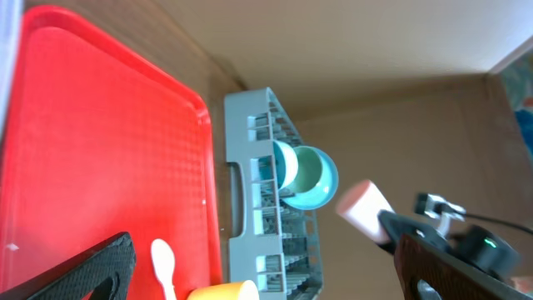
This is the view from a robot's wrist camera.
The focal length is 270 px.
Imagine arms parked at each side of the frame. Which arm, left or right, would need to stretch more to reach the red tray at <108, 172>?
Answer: Right.
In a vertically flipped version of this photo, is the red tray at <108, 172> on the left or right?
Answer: Left.
